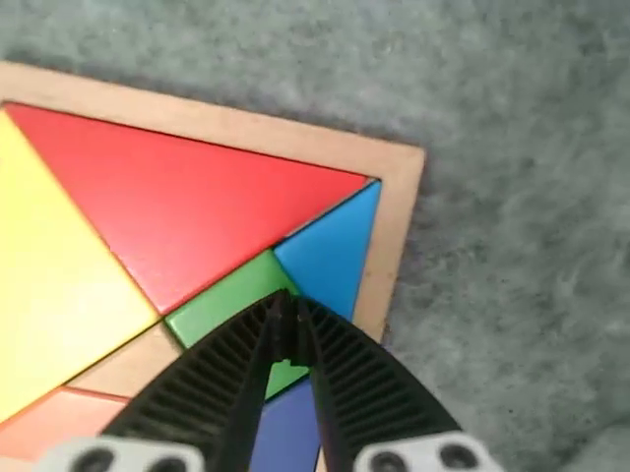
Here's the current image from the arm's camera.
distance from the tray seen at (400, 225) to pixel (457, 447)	6.1 cm
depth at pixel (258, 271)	12.7 cm
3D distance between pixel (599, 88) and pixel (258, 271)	10.7 cm
